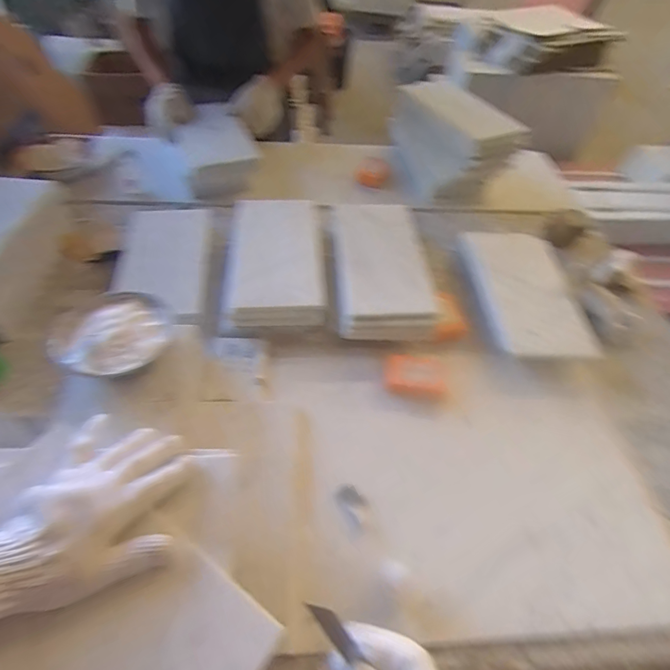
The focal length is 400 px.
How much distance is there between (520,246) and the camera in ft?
2.677

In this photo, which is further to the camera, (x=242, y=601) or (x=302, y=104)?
(x=302, y=104)

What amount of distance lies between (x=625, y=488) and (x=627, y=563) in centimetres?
10.9

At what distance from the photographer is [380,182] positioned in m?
1.002

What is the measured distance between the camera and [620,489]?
59.6cm

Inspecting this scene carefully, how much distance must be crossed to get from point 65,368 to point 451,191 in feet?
2.782

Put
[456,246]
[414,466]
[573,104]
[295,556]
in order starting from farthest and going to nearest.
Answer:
[573,104]
[456,246]
[414,466]
[295,556]

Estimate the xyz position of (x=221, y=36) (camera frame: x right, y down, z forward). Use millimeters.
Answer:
(-318, -840, 1132)

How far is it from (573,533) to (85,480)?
0.585 meters

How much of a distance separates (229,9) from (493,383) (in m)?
1.100

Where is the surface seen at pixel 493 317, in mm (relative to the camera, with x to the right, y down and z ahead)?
(289, -32, 735)

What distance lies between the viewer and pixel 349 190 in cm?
100.5

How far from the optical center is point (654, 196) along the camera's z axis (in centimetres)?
182.3

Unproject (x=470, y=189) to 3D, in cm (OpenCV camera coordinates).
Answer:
(31.8, -34.2, 94.7)

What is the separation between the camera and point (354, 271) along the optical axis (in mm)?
716

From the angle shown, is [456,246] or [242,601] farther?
[456,246]

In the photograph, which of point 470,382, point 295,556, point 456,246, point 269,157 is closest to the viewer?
point 295,556

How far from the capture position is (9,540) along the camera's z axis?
1.032ft

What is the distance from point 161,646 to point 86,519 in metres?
0.116

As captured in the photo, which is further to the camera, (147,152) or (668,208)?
(668,208)

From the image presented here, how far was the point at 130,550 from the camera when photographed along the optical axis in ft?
1.098

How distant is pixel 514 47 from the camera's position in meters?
1.880

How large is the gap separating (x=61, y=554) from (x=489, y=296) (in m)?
0.719
